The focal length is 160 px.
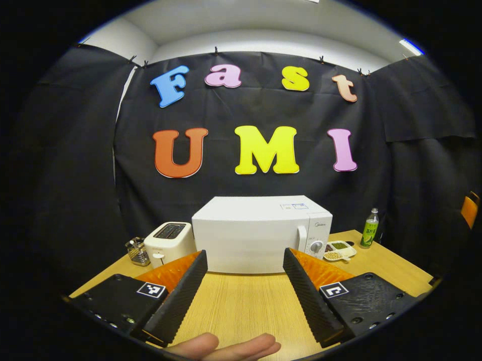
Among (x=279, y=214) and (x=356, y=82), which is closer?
(x=279, y=214)

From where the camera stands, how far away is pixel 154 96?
79.0cm

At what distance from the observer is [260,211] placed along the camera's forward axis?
493mm

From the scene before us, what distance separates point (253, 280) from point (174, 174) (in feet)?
2.330

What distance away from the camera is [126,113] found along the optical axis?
0.761m

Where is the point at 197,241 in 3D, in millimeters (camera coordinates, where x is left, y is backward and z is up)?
(137, -454, -212)

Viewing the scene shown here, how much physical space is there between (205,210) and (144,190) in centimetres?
54.3

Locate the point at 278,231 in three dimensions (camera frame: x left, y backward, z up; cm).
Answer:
(-10.7, -42.6, -16.4)

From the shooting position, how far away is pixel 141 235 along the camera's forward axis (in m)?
0.840

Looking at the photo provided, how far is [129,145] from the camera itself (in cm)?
78.4

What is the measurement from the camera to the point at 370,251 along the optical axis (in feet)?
1.562

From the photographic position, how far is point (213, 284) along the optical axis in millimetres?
406

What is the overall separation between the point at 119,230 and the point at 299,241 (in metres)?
0.995

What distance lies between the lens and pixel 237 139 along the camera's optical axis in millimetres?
871

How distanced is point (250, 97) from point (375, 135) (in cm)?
92.7

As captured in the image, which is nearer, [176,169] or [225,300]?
[225,300]

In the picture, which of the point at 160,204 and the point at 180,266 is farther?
the point at 160,204
